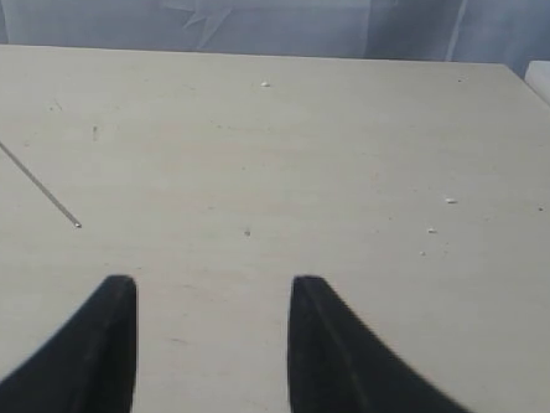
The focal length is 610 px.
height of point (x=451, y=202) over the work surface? 0.0 centimeters
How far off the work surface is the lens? 27.1 centimeters
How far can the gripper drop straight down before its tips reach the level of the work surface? 17.9 centimeters
